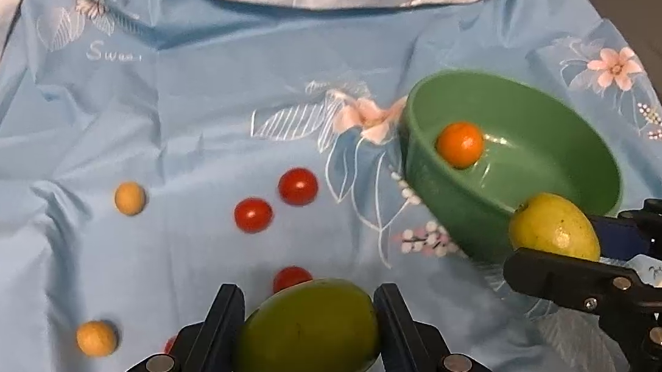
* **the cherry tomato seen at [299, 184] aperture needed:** 0.03 m
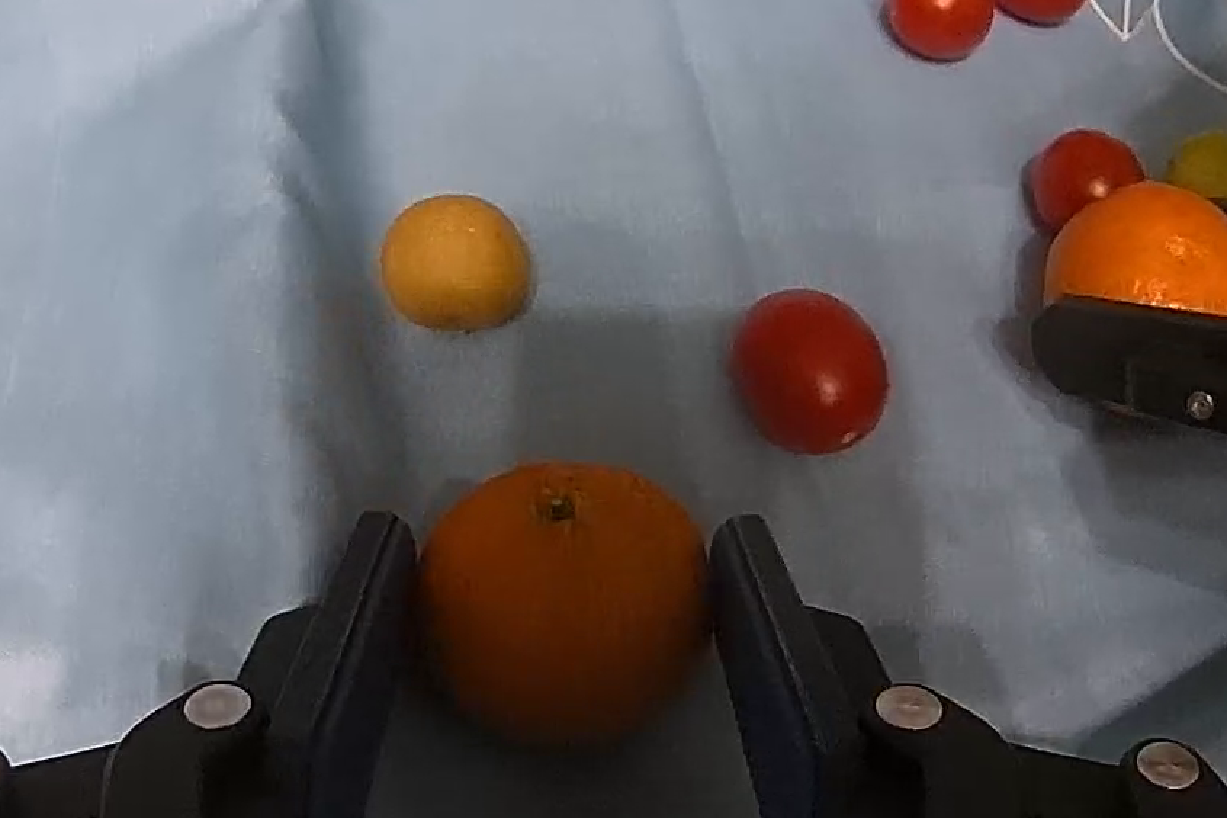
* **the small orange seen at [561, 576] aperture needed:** 0.04 m
